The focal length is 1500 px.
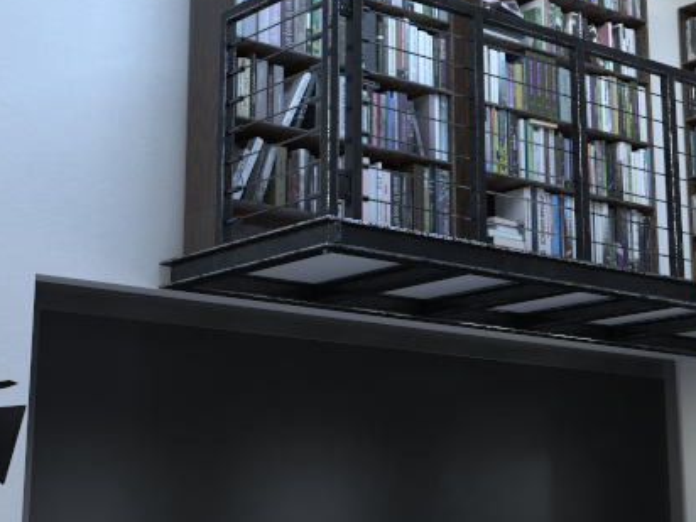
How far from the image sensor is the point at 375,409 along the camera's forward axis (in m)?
5.86

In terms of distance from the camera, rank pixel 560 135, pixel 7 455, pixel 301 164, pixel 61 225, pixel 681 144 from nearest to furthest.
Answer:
pixel 7 455 → pixel 61 225 → pixel 301 164 → pixel 560 135 → pixel 681 144

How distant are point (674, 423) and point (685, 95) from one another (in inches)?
62.0

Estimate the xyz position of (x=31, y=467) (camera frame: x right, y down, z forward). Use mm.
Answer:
(-1025, 665, 4921)

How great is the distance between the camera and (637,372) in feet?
22.5

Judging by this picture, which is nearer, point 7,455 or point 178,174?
point 7,455

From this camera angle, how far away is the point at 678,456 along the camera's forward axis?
694 cm

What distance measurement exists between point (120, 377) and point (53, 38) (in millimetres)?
1180

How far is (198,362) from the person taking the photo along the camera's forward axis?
17.7 ft

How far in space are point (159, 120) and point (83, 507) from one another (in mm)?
1352

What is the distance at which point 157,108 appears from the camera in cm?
529

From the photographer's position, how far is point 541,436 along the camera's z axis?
6408mm

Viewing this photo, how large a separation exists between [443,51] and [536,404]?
160 centimetres

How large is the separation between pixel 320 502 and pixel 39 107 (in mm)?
1799

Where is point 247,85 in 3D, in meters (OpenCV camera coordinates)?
(-0.35, -0.62, 5.24)

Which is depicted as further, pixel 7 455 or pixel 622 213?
pixel 622 213

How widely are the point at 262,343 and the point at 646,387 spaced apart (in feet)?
7.06

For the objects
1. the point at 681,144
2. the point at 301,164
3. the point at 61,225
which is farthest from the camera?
the point at 681,144

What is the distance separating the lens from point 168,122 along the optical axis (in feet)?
17.4

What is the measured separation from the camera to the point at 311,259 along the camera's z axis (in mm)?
5065

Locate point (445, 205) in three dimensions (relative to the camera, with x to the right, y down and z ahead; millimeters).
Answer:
(372, -214, 5714)

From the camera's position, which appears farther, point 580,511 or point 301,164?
point 580,511

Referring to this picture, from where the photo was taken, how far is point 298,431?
5614mm
